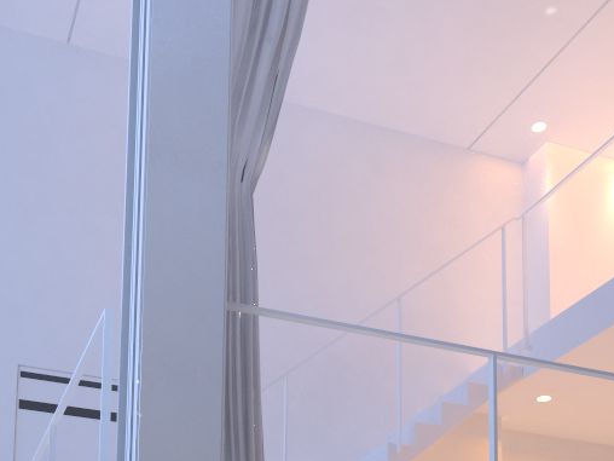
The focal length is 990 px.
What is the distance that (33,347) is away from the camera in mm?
3636

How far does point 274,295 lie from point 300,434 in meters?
0.56

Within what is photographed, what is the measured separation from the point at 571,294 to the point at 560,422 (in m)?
0.53

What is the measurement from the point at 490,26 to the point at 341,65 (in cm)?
56

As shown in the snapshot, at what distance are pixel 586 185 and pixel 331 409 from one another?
158cm

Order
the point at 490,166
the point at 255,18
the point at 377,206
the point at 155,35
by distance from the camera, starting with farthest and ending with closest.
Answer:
the point at 490,166 → the point at 377,206 → the point at 255,18 → the point at 155,35

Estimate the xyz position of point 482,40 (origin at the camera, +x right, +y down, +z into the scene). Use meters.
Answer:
(0.64, -0.63, 4.29)

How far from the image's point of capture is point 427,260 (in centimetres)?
450

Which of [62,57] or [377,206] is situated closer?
[62,57]

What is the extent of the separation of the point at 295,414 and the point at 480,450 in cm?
84

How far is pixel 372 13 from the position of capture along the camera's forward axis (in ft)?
13.7

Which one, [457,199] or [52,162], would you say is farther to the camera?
[457,199]

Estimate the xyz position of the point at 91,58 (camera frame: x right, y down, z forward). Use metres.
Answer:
(-0.82, -0.59, 4.27)

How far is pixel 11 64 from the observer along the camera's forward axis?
4.12m

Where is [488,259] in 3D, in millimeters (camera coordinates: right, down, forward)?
(781, 134, 4636)

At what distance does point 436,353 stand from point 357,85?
1074mm

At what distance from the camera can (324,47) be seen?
4.30 meters

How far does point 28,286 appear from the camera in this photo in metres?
3.74

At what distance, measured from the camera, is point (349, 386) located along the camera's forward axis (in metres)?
4.08

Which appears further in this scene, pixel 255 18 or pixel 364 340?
pixel 364 340

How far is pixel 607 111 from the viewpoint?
15.2ft

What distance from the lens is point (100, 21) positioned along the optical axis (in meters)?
4.17

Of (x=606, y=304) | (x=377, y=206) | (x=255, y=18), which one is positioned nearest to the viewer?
(x=255, y=18)
